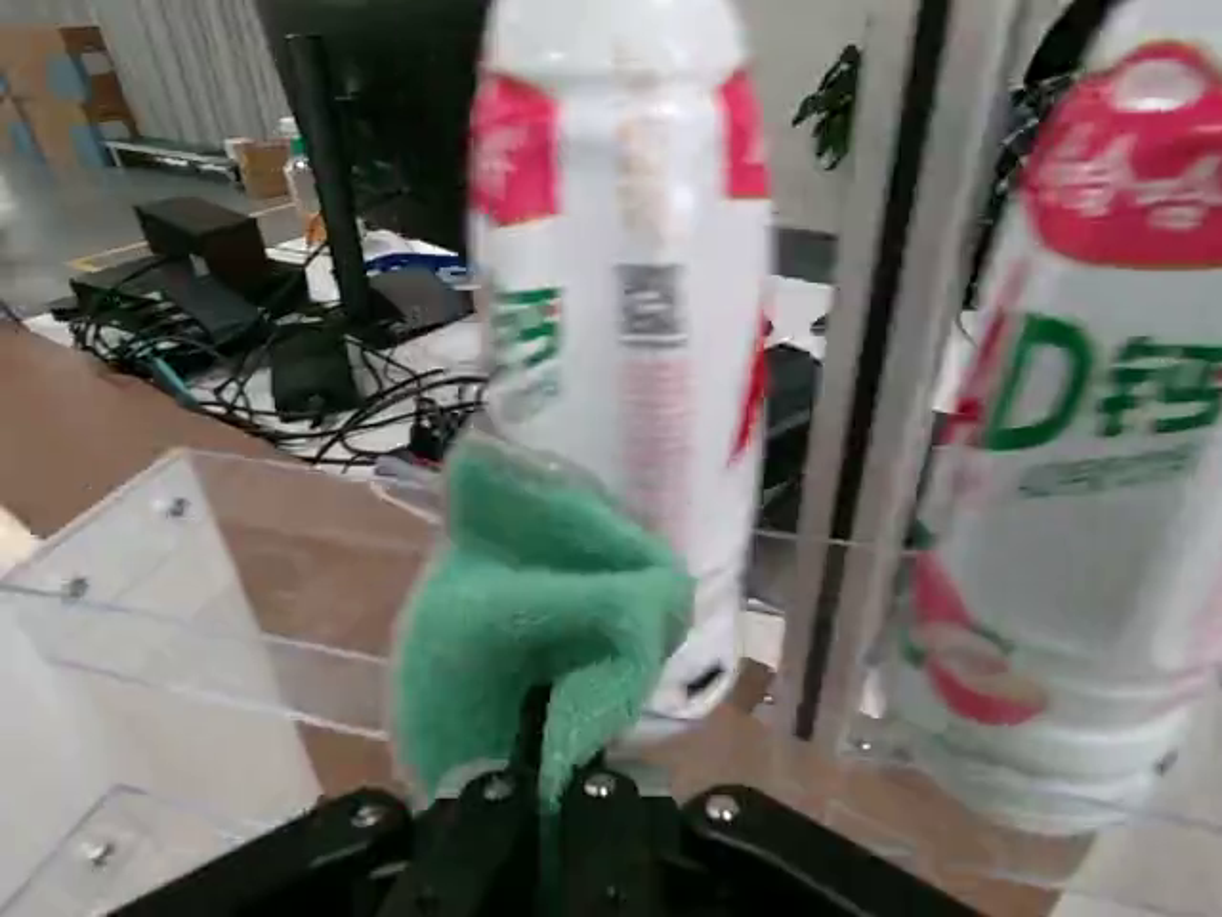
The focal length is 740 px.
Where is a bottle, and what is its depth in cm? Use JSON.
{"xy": [621, 211], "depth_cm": 12.3}
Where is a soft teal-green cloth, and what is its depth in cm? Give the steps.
Location: (548, 591)
Opposite edges: (410, 601), (657, 674)
Size in the image = sqrt((657 - 410)^2 + (674 - 601)^2) = 258 px
Actual size: about 5.3 cm
Distance from the camera = focal length * actual size / size in the image = 740 * 5.3 / 258 = 15.2 cm
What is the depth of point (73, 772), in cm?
24.1
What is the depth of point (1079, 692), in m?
0.15
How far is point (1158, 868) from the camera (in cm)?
15.8
